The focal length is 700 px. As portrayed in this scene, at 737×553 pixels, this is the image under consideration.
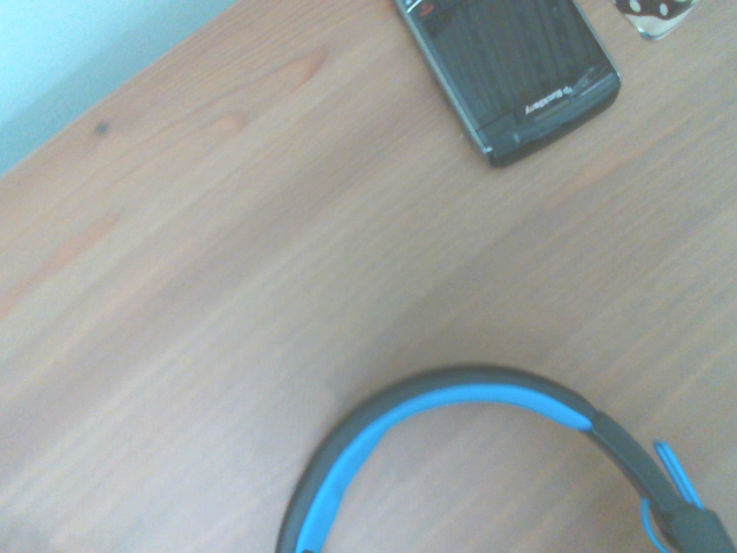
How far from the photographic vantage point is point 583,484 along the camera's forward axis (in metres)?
0.252

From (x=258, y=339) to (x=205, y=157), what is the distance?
7.3cm

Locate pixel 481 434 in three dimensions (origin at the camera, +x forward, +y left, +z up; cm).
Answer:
(25.5, -4.1, -6.0)

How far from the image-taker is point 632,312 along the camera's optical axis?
0.853 feet

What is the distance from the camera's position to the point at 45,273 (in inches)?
10.40

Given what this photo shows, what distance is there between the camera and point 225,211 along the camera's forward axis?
0.267 m

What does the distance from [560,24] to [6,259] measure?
0.742ft

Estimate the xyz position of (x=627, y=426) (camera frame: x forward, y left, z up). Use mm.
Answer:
(255, -93, -57)

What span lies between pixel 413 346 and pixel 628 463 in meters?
0.082

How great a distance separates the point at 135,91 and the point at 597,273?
19.0 centimetres

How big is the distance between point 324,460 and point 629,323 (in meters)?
0.122

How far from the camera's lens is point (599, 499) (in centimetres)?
25.1

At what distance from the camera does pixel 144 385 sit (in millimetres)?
258

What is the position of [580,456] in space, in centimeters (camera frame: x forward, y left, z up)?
(25.3, -7.6, -6.7)

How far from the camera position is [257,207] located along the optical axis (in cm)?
26.7

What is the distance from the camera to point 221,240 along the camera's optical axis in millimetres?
265

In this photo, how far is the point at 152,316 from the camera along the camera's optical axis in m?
0.261

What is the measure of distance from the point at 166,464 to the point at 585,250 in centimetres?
17.3
